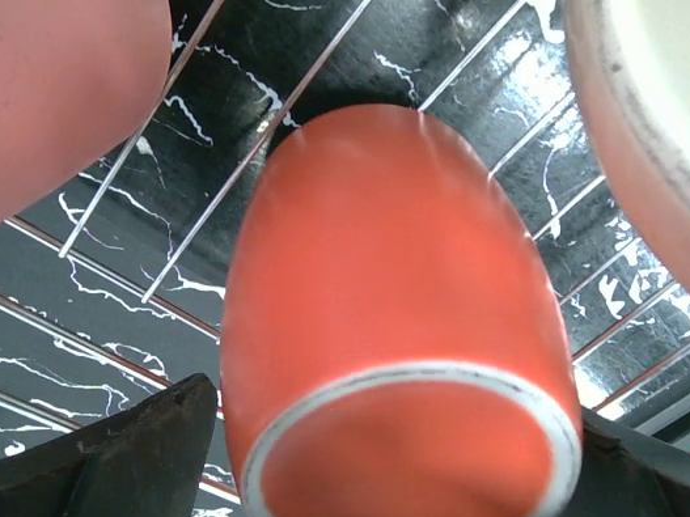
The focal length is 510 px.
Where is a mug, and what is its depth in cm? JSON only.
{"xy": [392, 368], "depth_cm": 7.1}
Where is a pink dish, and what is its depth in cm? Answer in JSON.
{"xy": [45, 105], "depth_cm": 8.5}
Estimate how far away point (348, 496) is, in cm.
8.4
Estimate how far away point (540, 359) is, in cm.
7.9
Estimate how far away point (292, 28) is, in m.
0.157
